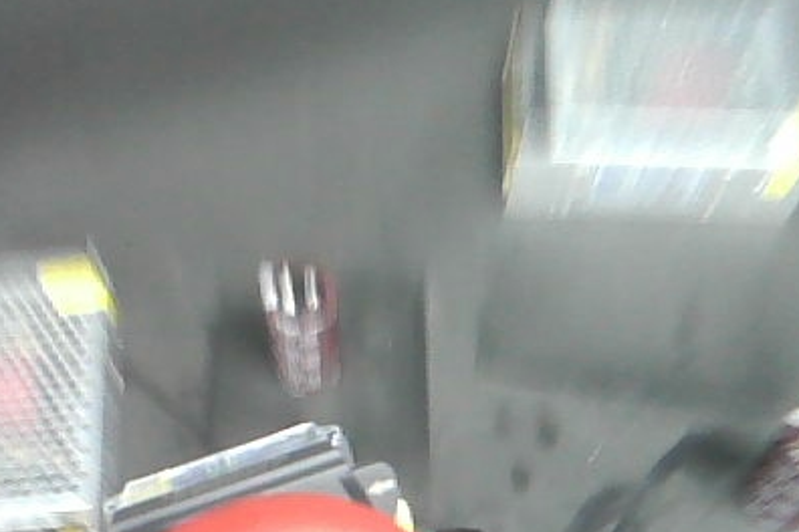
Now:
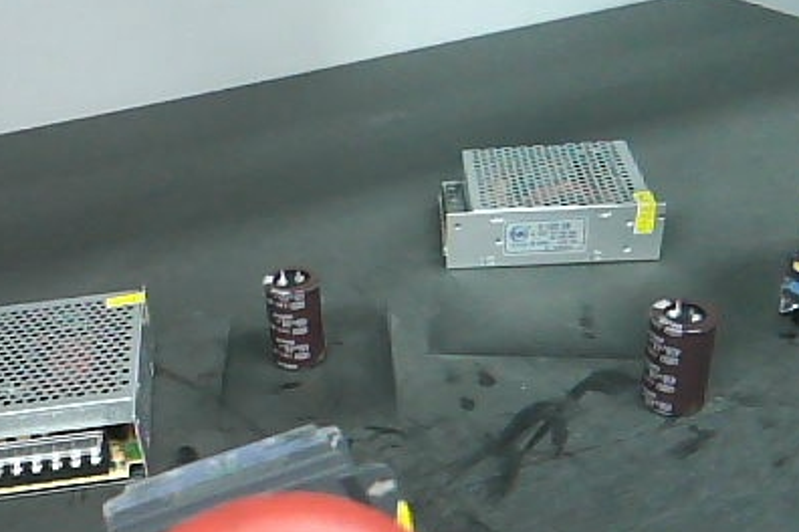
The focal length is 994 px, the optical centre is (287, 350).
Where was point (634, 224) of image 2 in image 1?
[765, 189]
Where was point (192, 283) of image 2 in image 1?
[173, 206]
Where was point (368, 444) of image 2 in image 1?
out of view
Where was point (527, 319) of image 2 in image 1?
[605, 323]
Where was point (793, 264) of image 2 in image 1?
out of view
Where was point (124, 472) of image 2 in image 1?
out of view
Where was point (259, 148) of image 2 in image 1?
out of view
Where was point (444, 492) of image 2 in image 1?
out of view
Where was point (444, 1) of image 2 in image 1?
out of view
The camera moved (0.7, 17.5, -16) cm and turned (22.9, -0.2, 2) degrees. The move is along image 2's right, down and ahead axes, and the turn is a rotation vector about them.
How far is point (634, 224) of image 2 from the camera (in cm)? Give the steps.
In image 1: (765, 189)
Lens distortion: small
With the camera's turn undone = (765, 189) rotated by (-22.9, 0.2, -2) degrees = (776, 575)
Disparity in y = 575 - 224 = 351 px
Pixels from centre = 575 - 350 = 225 px
Depth = (focal length × move down - pixels from centre × move ahead) / disparity = (994 × 17.5 - 225 × (-16)) / 351 = (17395 - (-3600)) / 351 = 20995 / 351 = 59.8 cm
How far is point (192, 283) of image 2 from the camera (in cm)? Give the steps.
In image 1: (173, 206)
Lens distortion: small
With the camera's turn undone = (173, 206) rotated by (-22.9, 0.2, -2) degrees = (176, 614)
Disparity in y = 614 - 283 = 331 px
Pixels from centre = 614 - 350 = 264 px
Depth = (focal length × move down - pixels from centre × move ahead) / disparity = (994 × 17.5 - 264 × (-16)) / 331 = (17395 - (-4224)) / 331 = 21619 / 331 = 65.3 cm
